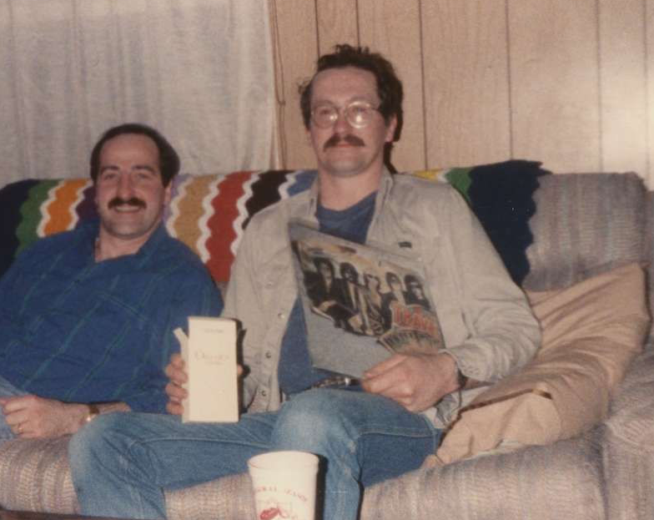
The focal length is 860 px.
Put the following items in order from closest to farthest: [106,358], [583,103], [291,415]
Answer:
[291,415] → [106,358] → [583,103]

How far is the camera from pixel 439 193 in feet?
5.93

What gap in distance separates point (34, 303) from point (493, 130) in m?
1.36

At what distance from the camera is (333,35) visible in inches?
102

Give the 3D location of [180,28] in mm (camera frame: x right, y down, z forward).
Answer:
(-451, -712, 2631)

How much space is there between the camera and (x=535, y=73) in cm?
244

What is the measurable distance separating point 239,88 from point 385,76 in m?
0.75

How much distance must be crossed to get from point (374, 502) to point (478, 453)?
0.68 feet

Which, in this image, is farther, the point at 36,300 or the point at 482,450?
the point at 36,300

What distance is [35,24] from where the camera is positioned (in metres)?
2.73

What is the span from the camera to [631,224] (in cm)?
199

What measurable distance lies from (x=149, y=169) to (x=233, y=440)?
0.84 m

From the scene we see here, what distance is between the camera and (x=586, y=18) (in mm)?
2379

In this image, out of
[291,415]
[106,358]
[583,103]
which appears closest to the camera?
[291,415]

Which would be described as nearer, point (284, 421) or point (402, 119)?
point (284, 421)

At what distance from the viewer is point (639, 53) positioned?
2363 mm

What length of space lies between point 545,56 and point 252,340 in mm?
1221

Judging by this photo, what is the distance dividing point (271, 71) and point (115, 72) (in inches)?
19.9

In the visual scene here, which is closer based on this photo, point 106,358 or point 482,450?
point 482,450

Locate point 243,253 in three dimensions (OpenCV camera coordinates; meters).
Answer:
(-0.19, -0.02, 1.94)

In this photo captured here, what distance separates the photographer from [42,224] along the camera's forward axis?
2.31 meters

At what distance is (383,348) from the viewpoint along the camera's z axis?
1659mm

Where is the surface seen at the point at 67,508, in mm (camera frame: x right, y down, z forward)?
(-495, 475, 1634)
